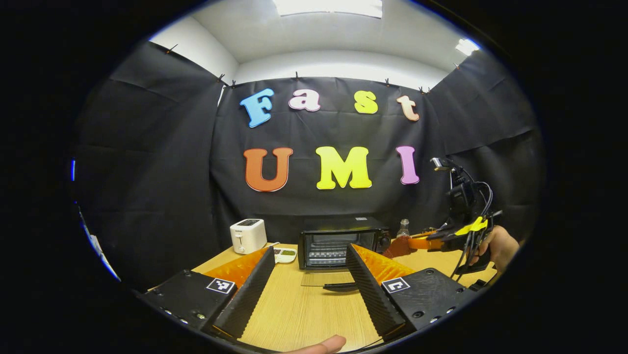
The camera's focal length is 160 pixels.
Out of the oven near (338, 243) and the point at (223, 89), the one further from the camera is the point at (223, 89).
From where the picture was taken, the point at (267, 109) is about 99.5 cm away.
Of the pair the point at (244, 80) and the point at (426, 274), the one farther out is the point at (244, 80).
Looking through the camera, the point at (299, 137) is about 99.0 cm away.
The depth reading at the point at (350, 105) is 99.1 cm.
